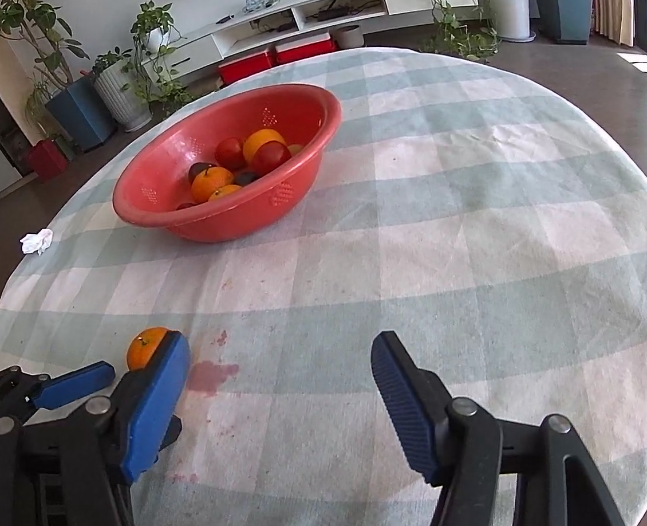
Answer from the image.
From the lens, pixel x=474, y=358 is about 15.5 cm away.
Of the two, pixel x=162, y=194 and pixel x=206, y=15, the one nearest the camera is pixel x=162, y=194.
The depth at pixel x=341, y=75 is 41.8 cm.
Measured from the camera, pixel x=398, y=518 is 11.6 cm away.
The real-world distance between pixel x=446, y=431 and pixel x=398, y=518 is approximately 7.8 cm.
